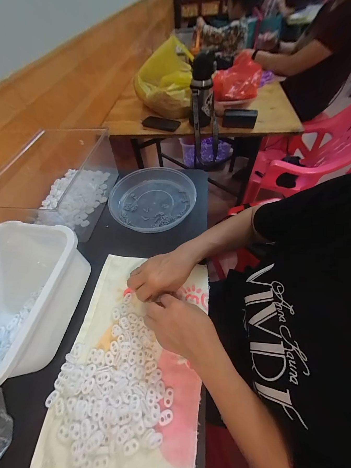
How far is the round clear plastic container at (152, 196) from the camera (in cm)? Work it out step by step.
Edge pixels: (108, 200), (196, 200)
Real size: about 25.0 cm
Size in pixels = 196 - 108 = 88 px
Focal length: about 180 px
Depth = focal length * real size / size in pixels = 180 * 25.0 / 88 = 51.1 cm
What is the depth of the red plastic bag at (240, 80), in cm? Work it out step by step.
Edge pixels: (213, 77), (261, 77)
Real size: about 19.5 cm
Size in pixels = 261 - 213 = 48 px
Depth = focal length * real size / size in pixels = 180 * 19.5 / 48 = 73.1 cm
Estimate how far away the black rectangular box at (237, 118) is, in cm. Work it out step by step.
Edge pixels: (222, 117), (256, 119)
Real size: about 13.8 cm
Size in pixels = sqrt((256 - 222)^2 + (119 - 117)^2) = 34 px
Depth = focal length * real size / size in pixels = 180 * 13.8 / 34 = 73.1 cm
